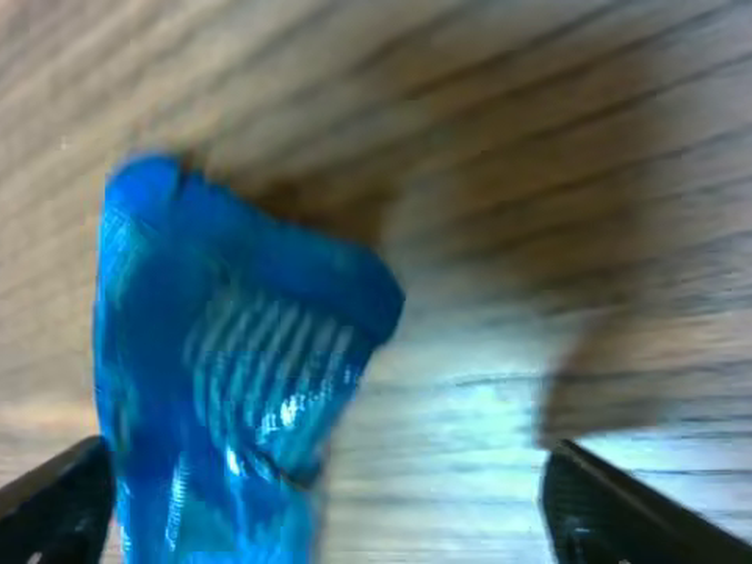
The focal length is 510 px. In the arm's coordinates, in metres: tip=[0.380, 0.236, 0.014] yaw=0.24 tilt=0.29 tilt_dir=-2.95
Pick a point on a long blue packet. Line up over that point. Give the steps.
Long blue packet: pixel (248, 306)
Where the gripper would land: (324, 465)
Offset right in the picture ≈ -0.011 m
Offset up in the picture ≈ 0.034 m
Picture right, in the arm's axes = (cos(yaw), sin(yaw)) = (cos(0.24), sin(0.24)) = (0.971, 0.238)
Picture up, in the arm's axes = (-sin(yaw), cos(yaw)) = (-0.238, 0.971)
Move = offset right * picture right + offset up * picture up = -0.011 * (0.971, 0.238) + 0.034 * (-0.238, 0.971) = (-0.019, 0.030) m
Target = tip + move = (0.380, 0.236) + (-0.019, 0.030) = (0.361, 0.266) m
Distance to move = sqrt((-0.019)^2 + 0.030^2) = 0.036 m
Lined up before moving (within 0.02 m)? 0.036 >= 0.02, so no
